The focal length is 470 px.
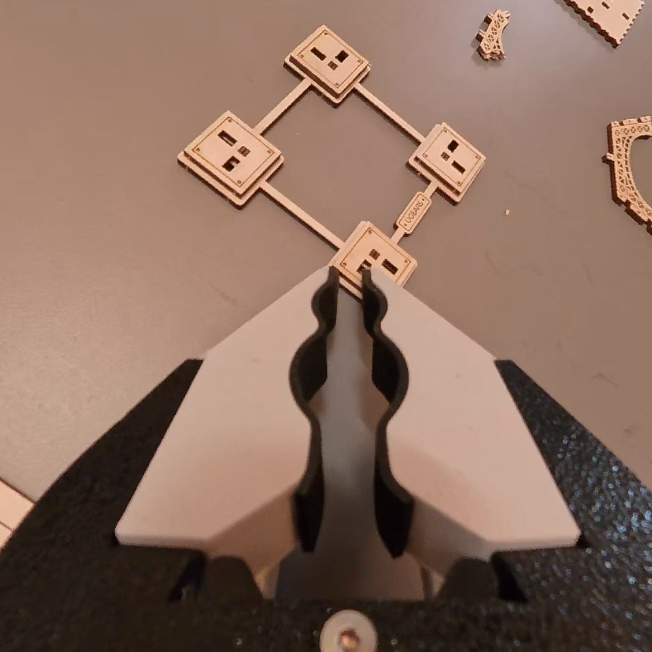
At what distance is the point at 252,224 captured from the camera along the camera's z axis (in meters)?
0.15

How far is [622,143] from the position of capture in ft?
0.70

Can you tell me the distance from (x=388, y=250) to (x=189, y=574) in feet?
0.41

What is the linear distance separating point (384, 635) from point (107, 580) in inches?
1.40

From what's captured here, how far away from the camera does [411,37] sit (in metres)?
0.20

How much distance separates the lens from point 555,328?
178 mm

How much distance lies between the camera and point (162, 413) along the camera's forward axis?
86mm

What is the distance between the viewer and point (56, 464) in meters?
0.12

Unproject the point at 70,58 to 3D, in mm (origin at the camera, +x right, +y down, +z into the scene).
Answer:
(-80, -85, 153)

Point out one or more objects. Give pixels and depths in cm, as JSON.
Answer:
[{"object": "larger arch", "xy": [625, 178], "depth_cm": 20.7}, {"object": "small arch", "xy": [494, 34], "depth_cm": 20.9}]

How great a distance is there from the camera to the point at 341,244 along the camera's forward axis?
16.0cm

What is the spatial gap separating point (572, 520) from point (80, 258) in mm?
135

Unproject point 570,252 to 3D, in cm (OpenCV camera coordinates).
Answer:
(10.4, -3.1, 19.0)

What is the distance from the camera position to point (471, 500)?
6.8 centimetres

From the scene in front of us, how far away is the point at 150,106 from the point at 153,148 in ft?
0.05
